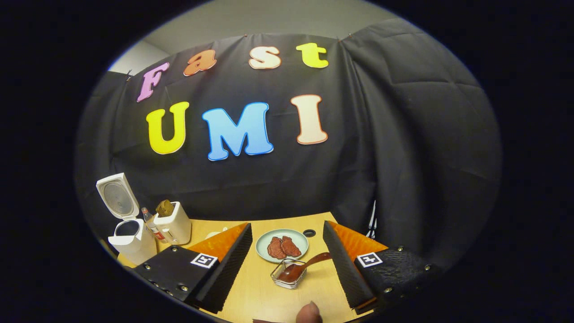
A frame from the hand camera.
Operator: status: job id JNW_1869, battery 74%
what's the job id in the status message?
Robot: JNW_1869
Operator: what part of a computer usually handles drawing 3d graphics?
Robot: the gpu, or graphics card
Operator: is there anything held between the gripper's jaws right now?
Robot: no, nothing gripped
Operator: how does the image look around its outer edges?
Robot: it's a round fisheye view that fades to black at the edges.
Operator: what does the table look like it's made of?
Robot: light wood
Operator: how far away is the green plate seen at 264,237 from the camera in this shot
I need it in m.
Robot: 0.529
